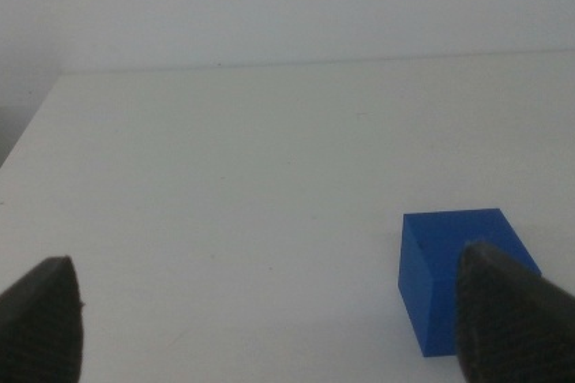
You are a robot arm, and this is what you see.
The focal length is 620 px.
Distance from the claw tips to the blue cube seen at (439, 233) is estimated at 21 centimeters.
